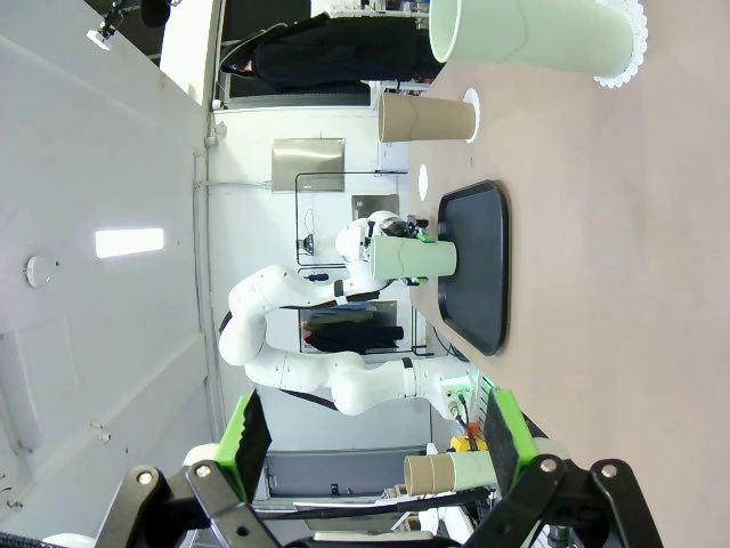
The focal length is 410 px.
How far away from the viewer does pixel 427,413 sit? I'd say 182.4 in.
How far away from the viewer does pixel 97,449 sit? I'd say 75.0 in.
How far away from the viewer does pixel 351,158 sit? I'd say 172.3 in.
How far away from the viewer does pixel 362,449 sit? I'd say 179.3 in.
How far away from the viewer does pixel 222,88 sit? I'd say 164.2 in.
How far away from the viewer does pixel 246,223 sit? I'd say 170.0 in.
